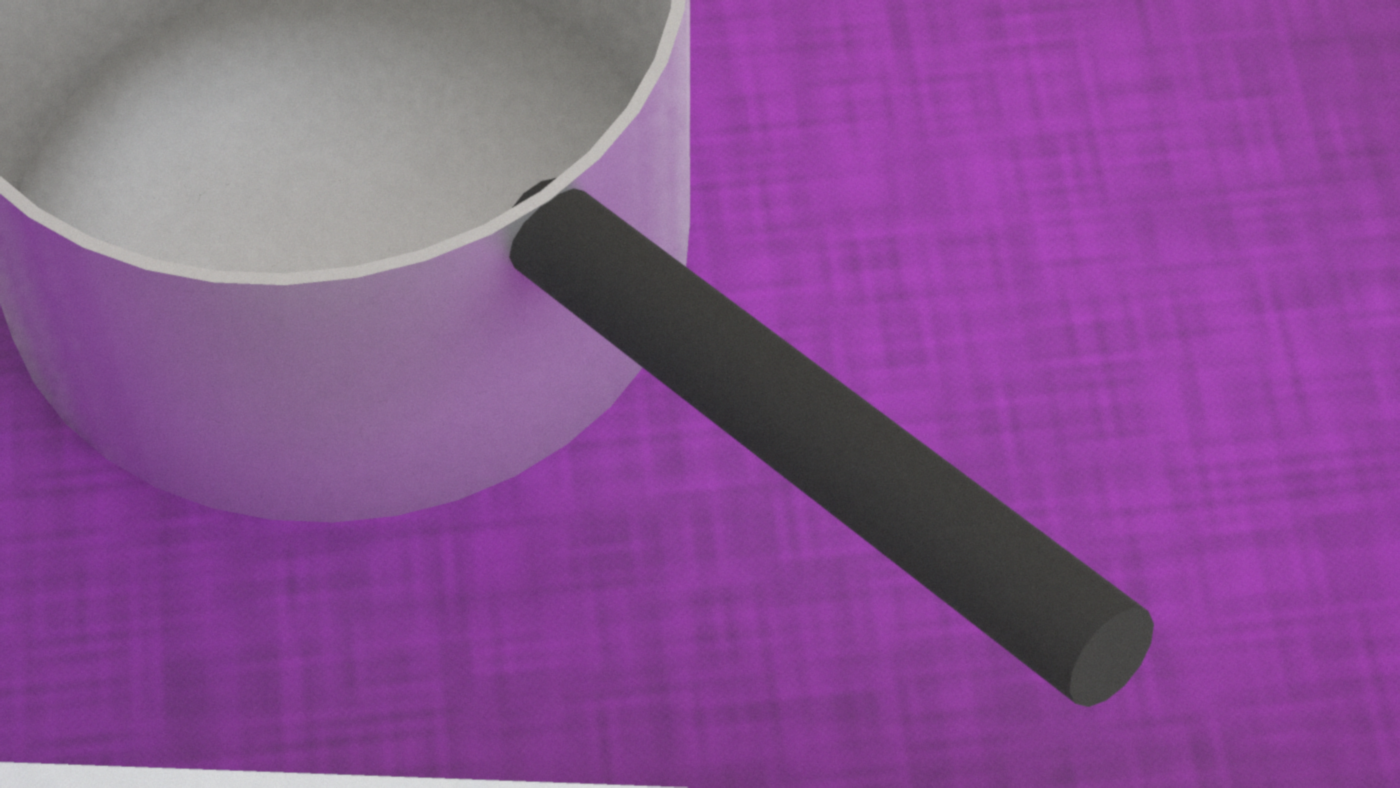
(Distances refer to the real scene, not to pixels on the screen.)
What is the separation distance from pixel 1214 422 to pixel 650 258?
0.532 ft

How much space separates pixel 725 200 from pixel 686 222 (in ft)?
0.079

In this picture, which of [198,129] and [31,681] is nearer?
[31,681]

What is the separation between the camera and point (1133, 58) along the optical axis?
0.944 m

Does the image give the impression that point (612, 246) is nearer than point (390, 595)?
Yes

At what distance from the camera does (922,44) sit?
94.8cm

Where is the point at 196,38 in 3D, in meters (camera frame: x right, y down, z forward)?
(-0.124, -0.088, 0.950)

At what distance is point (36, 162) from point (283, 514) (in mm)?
121

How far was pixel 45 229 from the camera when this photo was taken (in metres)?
0.805

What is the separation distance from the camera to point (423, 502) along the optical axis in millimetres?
873

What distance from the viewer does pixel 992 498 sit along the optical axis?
0.736 m

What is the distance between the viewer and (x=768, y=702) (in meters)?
0.844

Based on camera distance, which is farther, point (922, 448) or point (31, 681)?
point (31, 681)

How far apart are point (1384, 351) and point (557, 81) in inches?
8.26

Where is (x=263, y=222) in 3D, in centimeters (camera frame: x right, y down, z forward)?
(-10.4, -4.1, 91.7)

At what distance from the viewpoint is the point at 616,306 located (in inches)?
30.96

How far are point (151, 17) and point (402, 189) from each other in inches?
3.25

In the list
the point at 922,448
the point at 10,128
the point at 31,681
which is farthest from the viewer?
the point at 10,128

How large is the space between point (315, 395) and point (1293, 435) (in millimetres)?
225

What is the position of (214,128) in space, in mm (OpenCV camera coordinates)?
(-118, -64, 934)

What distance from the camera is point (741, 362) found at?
2.512ft

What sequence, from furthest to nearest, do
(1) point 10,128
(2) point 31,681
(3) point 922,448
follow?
(1) point 10,128, (2) point 31,681, (3) point 922,448

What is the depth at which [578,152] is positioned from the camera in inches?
36.49
